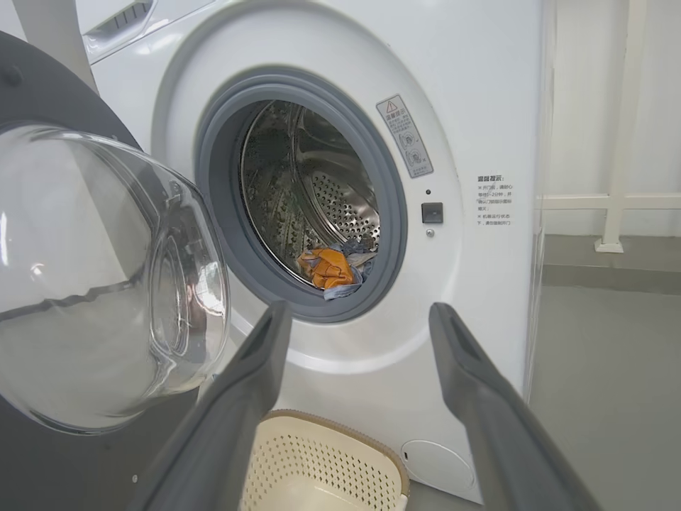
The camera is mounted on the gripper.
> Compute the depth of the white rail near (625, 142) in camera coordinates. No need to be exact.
97 cm.
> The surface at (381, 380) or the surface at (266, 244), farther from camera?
Farther: the surface at (266, 244)
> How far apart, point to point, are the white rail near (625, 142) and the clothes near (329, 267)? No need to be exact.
I'd say 97 cm.
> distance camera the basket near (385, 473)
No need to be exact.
About 47 cm.
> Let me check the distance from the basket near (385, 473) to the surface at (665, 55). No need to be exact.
roughly 128 cm
